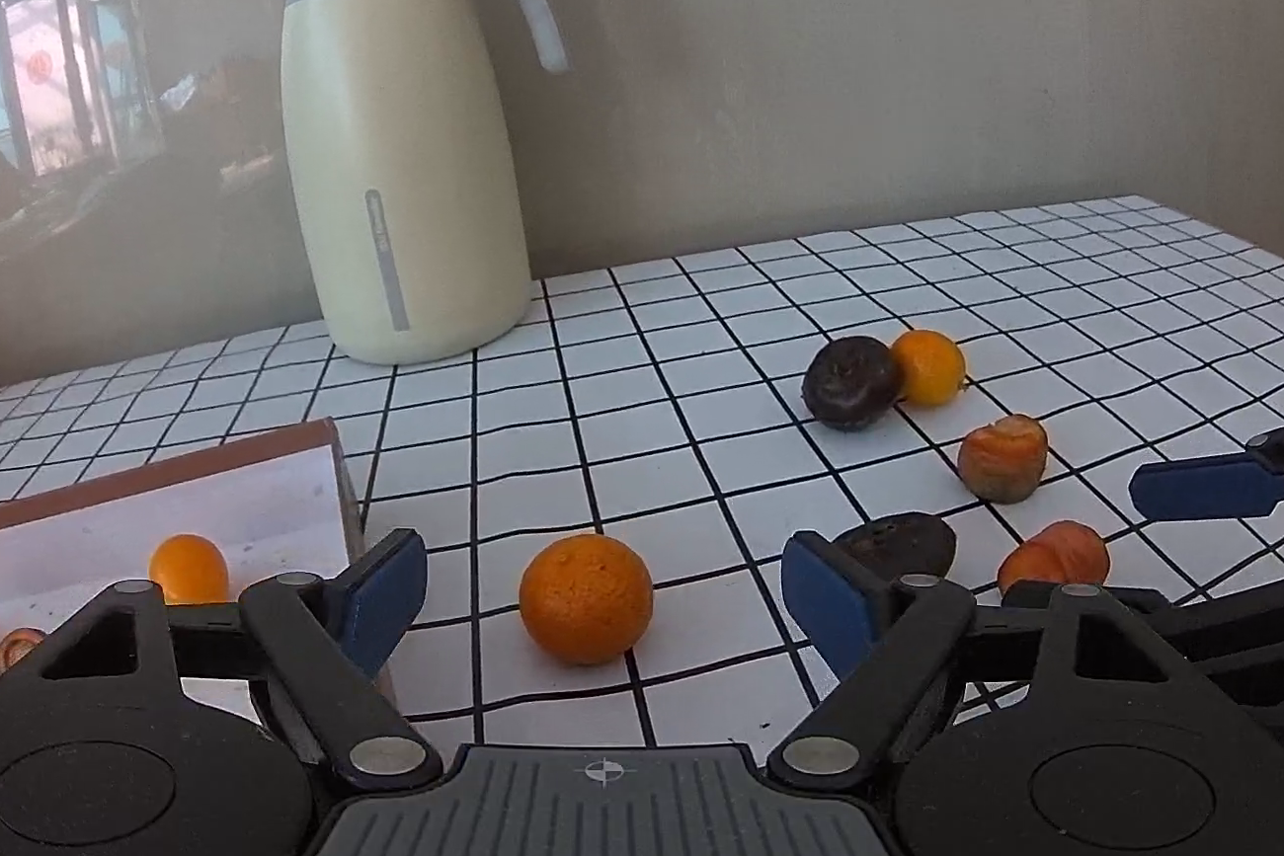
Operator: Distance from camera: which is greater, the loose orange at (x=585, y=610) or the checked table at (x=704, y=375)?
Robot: the checked table
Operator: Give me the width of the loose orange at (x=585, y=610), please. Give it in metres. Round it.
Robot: 0.04 metres
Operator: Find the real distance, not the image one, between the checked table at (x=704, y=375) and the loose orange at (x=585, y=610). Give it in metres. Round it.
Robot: 0.19 metres
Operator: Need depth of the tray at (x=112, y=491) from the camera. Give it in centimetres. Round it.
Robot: 25 centimetres
